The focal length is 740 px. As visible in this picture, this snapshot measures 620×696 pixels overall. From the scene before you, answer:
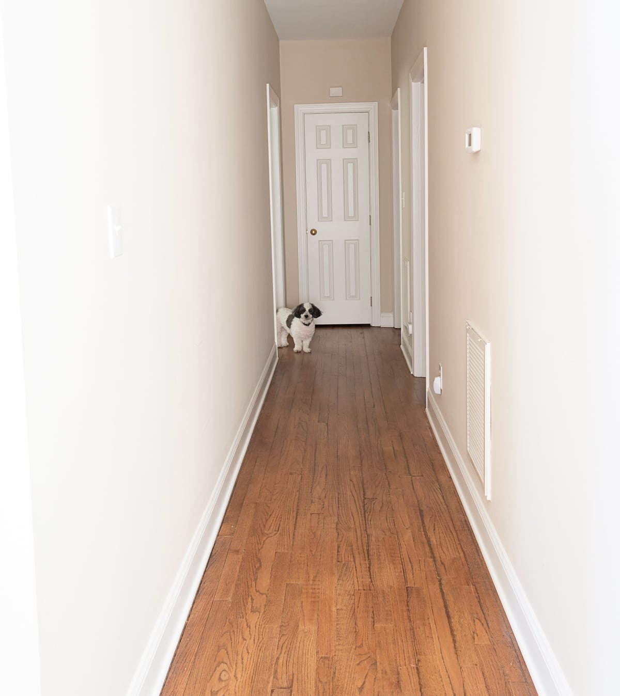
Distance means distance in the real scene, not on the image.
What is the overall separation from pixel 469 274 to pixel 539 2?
128 centimetres

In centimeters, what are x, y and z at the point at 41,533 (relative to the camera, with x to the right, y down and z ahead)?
(-47, 33, 129)

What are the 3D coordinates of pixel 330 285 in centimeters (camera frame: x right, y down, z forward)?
(21, -63, 745)

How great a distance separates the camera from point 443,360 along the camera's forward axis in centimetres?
393

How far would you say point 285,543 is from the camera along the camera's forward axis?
9.32 ft

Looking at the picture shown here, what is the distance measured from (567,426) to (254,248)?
3.24 meters

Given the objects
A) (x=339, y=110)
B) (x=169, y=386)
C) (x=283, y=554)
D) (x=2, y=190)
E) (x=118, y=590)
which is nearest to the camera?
(x=2, y=190)

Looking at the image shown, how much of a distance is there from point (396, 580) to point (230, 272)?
1780 millimetres

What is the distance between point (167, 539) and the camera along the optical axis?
2203 mm

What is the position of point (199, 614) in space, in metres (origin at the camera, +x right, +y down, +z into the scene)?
(-0.35, 0.85, 2.37)

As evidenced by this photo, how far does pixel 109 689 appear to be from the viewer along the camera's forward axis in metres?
1.64

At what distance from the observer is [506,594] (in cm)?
234

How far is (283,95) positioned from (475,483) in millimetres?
5134

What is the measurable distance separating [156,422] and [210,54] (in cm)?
184

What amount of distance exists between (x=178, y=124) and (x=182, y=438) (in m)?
1.06

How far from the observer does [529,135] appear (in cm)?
205

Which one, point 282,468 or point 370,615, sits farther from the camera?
point 282,468

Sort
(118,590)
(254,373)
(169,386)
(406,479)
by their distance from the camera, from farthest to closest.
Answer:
(254,373)
(406,479)
(169,386)
(118,590)

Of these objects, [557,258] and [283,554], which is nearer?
[557,258]

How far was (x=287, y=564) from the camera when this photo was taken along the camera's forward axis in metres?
2.68

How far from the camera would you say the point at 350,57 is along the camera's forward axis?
700 centimetres

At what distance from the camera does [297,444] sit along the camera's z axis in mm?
4012
